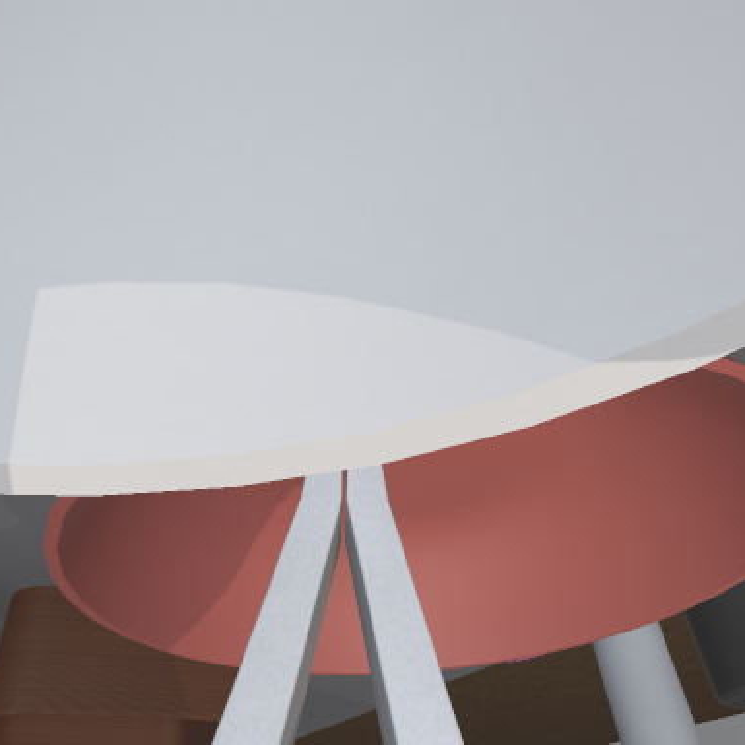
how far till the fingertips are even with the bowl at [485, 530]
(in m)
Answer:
approximately 0.045 metres
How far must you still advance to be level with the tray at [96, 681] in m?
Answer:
approximately 0.009 metres
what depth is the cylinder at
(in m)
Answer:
approximately 0.248 metres
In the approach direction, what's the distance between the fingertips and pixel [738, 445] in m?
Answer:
approximately 0.026 metres
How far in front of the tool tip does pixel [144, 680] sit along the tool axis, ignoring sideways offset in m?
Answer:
approximately 0.012 metres
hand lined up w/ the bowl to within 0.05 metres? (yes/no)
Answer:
no
